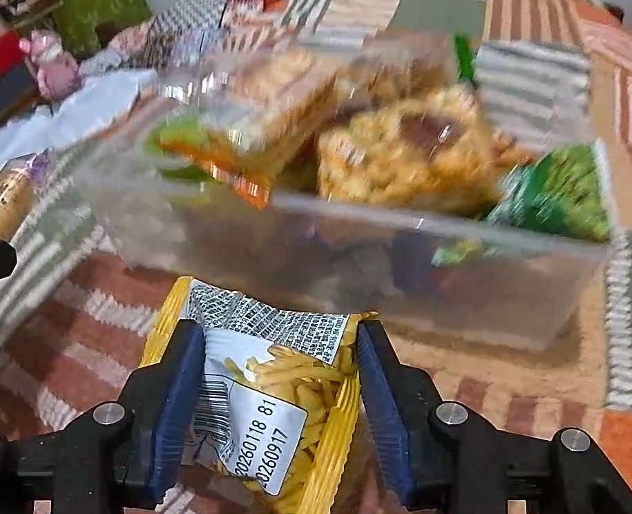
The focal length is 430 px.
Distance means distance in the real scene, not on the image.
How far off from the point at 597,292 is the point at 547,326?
0.185 ft

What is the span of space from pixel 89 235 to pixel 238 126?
188 mm

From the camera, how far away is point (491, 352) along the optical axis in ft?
0.598

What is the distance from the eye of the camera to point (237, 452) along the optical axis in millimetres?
97

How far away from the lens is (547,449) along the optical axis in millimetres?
72

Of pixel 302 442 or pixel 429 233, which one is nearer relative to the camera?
pixel 302 442

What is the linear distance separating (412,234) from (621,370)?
0.126 meters

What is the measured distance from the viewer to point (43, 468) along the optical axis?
61 millimetres

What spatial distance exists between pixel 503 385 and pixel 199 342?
13.2 cm

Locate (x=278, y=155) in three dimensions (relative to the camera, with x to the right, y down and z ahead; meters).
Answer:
(-0.015, -0.042, 0.173)

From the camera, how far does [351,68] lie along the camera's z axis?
0.226m

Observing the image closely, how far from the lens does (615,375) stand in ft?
0.510

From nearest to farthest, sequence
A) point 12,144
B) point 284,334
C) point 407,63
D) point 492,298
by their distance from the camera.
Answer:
1. point 284,334
2. point 492,298
3. point 407,63
4. point 12,144

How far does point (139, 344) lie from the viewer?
206mm

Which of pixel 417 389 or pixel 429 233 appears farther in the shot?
pixel 429 233

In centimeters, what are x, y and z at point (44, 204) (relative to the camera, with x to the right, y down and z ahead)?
(-22.7, -4.2, 30.6)

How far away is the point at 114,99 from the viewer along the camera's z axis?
29.70 inches

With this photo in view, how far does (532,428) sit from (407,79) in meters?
0.181

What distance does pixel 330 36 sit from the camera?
434mm

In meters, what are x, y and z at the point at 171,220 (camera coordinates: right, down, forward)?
(-0.070, -0.018, 0.199)

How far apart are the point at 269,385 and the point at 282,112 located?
0.116m

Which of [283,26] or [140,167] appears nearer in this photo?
[140,167]

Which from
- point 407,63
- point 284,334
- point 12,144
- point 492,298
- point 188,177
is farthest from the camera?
point 12,144
